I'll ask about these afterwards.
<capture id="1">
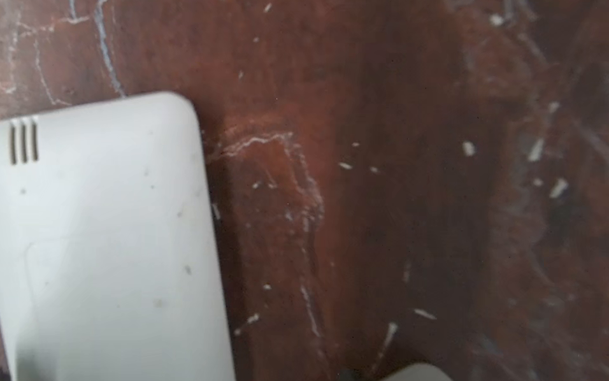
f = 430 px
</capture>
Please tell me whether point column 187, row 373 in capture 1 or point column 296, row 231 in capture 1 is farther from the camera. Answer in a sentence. It's point column 296, row 231 in capture 1.
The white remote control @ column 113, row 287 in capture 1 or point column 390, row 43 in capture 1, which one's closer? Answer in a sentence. The white remote control @ column 113, row 287 in capture 1 is closest.
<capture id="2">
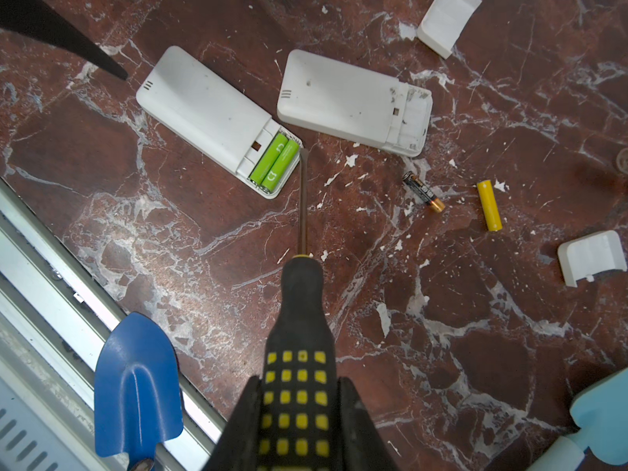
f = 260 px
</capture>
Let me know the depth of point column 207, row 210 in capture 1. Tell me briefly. 3.9 inches or so.
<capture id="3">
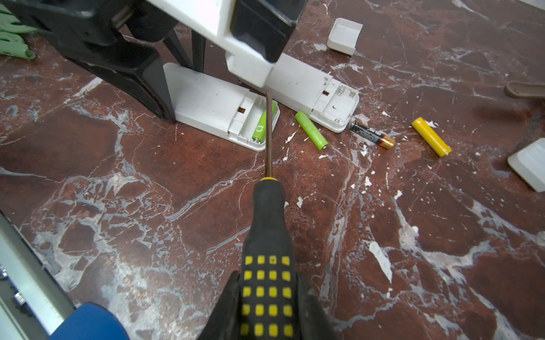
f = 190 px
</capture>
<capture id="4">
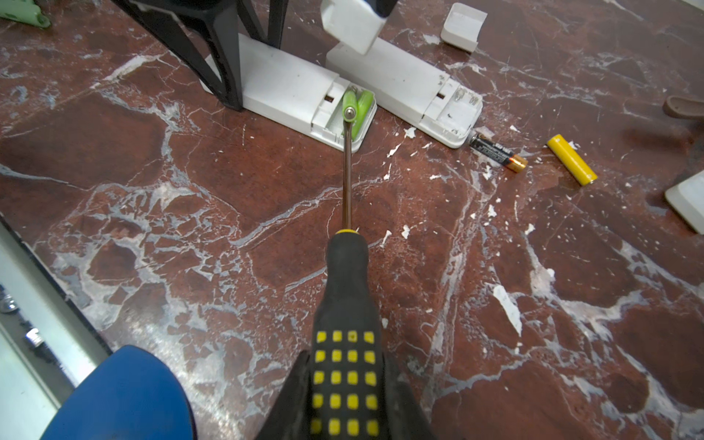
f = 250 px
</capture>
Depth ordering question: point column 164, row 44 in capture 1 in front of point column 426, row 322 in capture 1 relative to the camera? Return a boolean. true
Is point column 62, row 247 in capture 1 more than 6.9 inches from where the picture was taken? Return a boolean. false
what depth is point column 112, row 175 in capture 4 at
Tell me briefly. Approximately 6.2 inches.
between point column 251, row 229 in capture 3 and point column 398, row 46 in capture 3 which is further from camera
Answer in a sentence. Point column 398, row 46 in capture 3 sits farther back.
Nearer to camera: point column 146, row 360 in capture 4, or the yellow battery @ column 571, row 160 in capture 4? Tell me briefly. Should be point column 146, row 360 in capture 4.
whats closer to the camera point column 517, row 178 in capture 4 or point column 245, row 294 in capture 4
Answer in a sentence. I'd say point column 245, row 294 in capture 4.
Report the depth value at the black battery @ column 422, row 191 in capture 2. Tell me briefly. Around 9.4 inches.
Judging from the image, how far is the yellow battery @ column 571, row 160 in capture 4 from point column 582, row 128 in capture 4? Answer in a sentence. The distance is about 2.2 inches.
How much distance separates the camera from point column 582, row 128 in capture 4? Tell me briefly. Looks like 8.8 inches.
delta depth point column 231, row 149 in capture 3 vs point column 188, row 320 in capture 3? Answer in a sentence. Point column 231, row 149 in capture 3 sits 2.2 inches further back.
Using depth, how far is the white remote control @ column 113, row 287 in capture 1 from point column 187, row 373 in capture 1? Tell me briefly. Around 1.0 inches.
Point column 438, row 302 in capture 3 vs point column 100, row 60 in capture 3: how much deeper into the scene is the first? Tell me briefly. About 1.1 inches.
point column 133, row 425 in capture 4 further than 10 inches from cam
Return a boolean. false
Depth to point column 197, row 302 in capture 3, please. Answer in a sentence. I'd say 5.1 inches.
